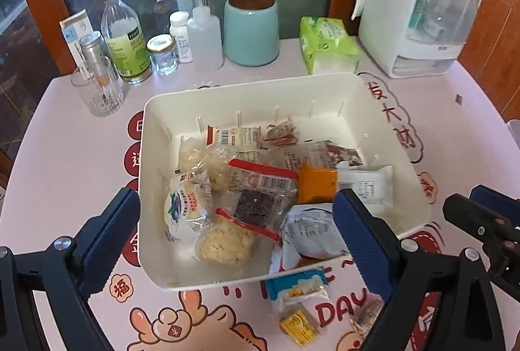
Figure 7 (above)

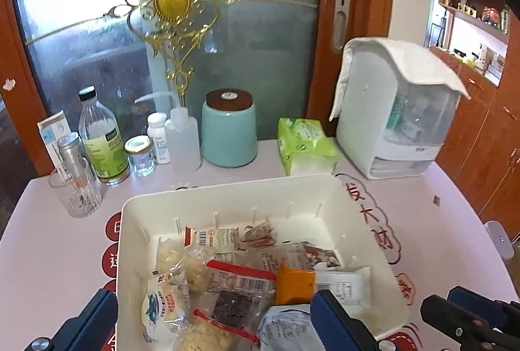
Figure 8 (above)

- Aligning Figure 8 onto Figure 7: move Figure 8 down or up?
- Up.
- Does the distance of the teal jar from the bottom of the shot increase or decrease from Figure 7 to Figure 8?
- Decrease.
